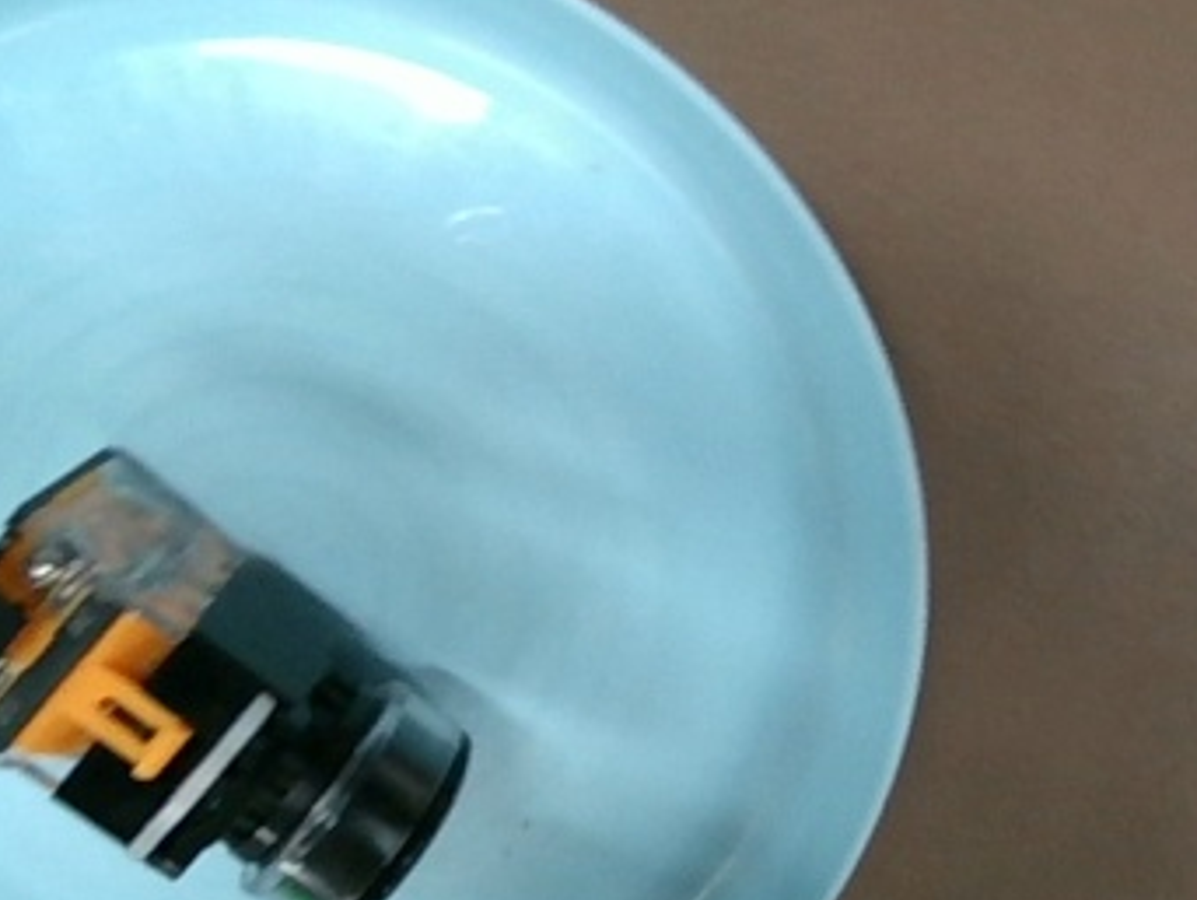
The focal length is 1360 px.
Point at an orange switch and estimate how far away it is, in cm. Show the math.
Location: (180, 698)
Opposite edges: (101, 832), (290, 575)
Size in the image = √((290 − 101)² + (832 − 575)²) = 319 px
True size ≈ 4.2 cm
Depth = focal length × true size / size in the image = 1360 × 4.2 / 319 = 17.9 cm
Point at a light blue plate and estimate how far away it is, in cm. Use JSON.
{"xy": [460, 159], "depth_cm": 18.5}
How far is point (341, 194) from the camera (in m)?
0.185
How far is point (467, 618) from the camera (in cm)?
20.2
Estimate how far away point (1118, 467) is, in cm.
20.9
